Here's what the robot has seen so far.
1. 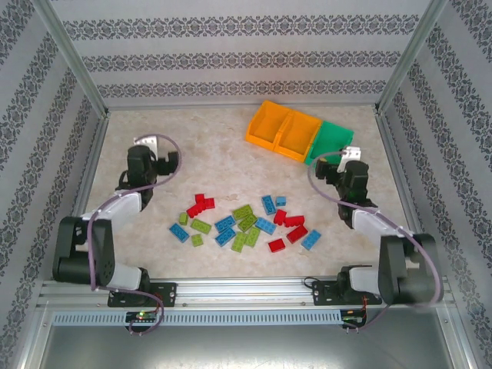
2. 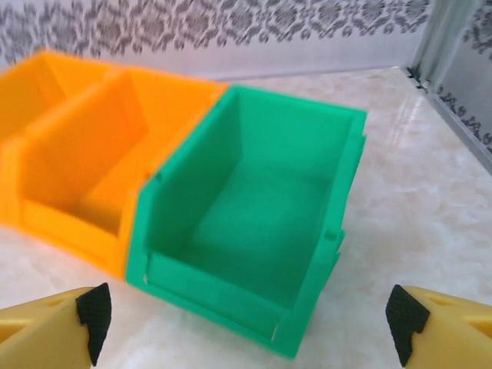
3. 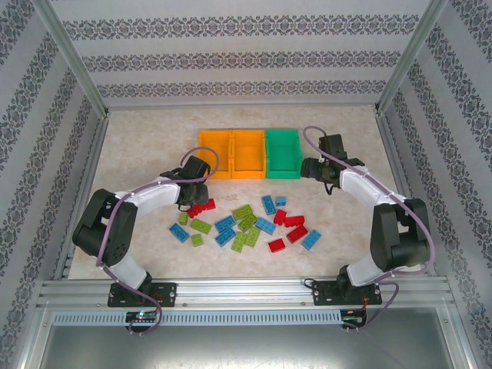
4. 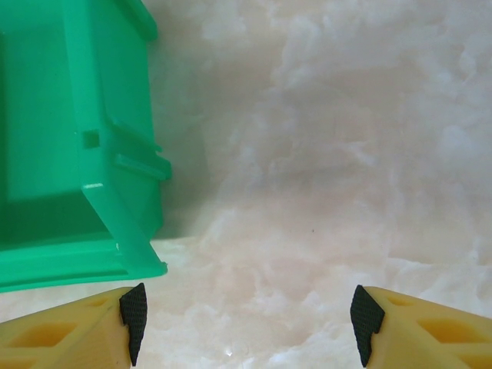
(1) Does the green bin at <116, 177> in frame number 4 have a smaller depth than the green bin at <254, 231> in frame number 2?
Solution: Yes.
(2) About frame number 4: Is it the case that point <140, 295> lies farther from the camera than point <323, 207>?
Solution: No.
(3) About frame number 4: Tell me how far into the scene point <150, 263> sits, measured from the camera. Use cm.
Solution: 14 cm.
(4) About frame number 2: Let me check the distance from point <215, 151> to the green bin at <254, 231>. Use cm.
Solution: 8 cm.
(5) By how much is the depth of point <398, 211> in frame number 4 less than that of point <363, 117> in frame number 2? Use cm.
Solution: 7 cm.
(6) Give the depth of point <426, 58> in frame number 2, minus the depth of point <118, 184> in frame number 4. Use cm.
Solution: 33 cm.
